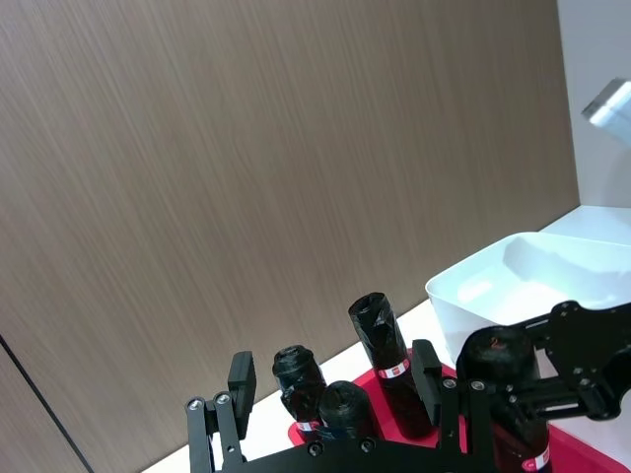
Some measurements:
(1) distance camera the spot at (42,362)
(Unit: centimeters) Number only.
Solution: 44.5
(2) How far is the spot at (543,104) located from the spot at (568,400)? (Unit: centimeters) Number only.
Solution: 69.5
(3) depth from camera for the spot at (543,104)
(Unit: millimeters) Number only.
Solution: 749
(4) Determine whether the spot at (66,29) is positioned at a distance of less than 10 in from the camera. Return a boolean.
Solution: false
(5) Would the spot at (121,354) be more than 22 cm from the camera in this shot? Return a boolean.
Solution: true
